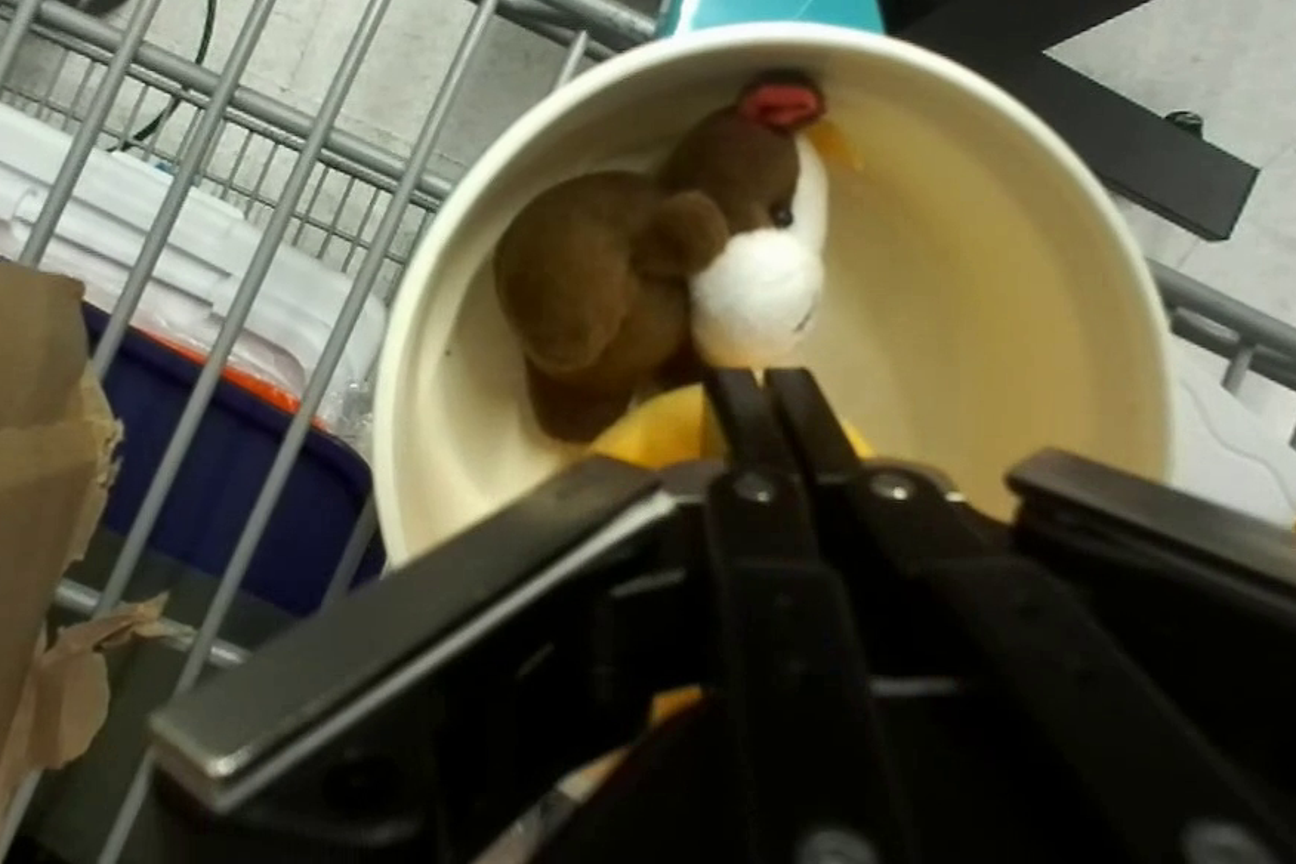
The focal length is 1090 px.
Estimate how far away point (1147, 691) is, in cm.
8.7
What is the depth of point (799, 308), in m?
0.186
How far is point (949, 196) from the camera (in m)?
0.188
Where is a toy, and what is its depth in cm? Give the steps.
Position in the image: (657, 267)
Endpoints: (512, 327), (827, 194)
Size in the image = √((827 - 512)² + (327 - 194)²) = 342 px
Real size ≈ 6.0 cm
Distance = focal length × real size / size in the image = 1090 × 6.0 / 342 = 19.1 cm
